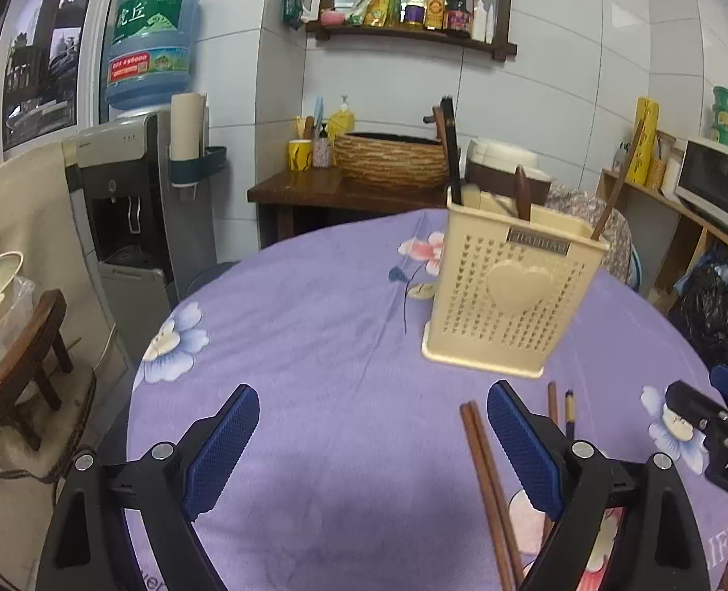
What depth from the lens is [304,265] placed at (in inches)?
17.02

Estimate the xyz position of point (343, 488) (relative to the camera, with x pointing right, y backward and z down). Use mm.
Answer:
(-15, -188, 132)

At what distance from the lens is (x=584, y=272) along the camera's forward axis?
0.213 m

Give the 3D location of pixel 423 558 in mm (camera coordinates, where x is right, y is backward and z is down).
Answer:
(36, -145, 165)

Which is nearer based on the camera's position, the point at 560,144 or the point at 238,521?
the point at 238,521

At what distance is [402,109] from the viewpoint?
102.8 centimetres

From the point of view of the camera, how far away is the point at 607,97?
81.6 centimetres

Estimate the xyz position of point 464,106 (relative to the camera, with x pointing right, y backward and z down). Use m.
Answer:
(0.370, -0.989, -0.706)

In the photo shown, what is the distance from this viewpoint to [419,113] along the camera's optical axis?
3.376 feet

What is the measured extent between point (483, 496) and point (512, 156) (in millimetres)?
717

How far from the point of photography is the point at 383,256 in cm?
47.1

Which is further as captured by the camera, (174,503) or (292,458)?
(292,458)

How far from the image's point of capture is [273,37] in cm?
67.8

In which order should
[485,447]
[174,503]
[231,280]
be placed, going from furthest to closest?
1. [231,280]
2. [485,447]
3. [174,503]

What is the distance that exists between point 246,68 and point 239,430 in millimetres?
928

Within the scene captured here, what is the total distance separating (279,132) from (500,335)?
37.90 inches

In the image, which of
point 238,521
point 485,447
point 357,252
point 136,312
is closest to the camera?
point 238,521

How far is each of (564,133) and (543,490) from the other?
136.8cm

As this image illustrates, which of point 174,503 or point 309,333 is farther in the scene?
point 309,333

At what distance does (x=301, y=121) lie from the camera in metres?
1.046

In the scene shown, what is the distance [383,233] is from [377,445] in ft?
1.297

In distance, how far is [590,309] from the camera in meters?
0.393

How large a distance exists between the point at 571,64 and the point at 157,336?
149.3cm
